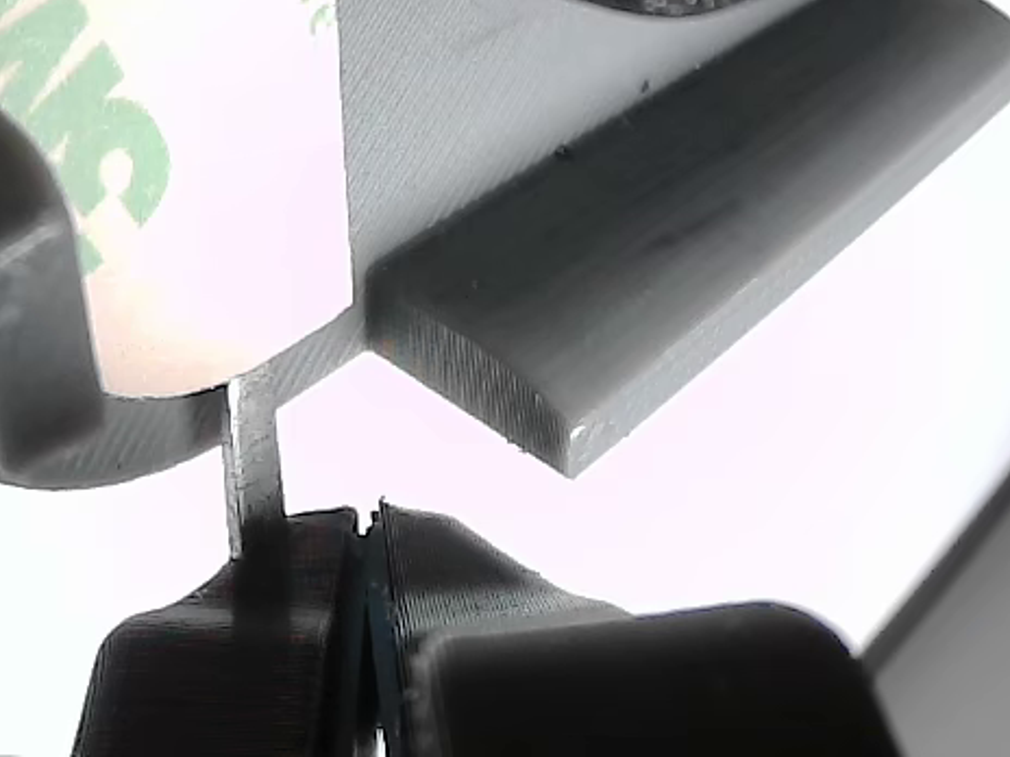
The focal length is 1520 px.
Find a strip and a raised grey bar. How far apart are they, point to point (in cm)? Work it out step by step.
Strip: pixel (112, 103), depth ≈ 8.8 cm
Raised grey bar: pixel (697, 216), depth ≈ 12.9 cm
Gap in the image plane ≈ 4.1 cm
Depth gap = 12.9 - 8.8 = 4.1 cm
Distance = √(gap in the image plane² + depth gap²) = √(4.1² + 4.1²) = 5.8 cm
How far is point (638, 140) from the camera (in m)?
0.136
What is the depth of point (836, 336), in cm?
39.3
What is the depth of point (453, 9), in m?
0.112
